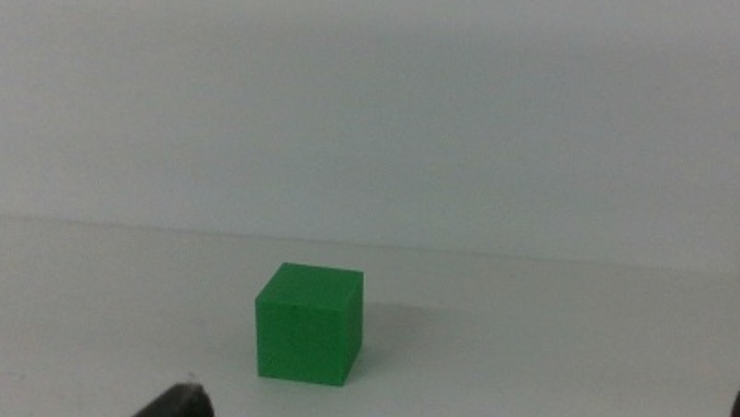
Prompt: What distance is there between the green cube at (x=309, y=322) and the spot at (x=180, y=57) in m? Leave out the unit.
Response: 0.249

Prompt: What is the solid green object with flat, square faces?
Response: A cube.

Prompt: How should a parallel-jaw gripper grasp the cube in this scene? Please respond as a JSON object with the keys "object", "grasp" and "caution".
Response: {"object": "green cube", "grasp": "Align the jaws with two opposite vertical faces and close them evenly.", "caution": "Avoid gripping across the corners, as the cube may rotate or slip."}

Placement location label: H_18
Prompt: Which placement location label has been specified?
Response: The specified placement location label is H_18.

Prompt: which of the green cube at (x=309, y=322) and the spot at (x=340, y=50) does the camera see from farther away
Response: spot at (x=340, y=50)

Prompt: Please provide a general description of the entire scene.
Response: A single green cube rests on a plain, pale surface in front of a pale, featureless wall. A soft shadow falls to the right of the cube, and dark objects, likely parts of the gripper, are partly visible at the lower edges of the image.

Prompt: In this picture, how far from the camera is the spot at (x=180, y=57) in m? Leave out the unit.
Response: 0.615

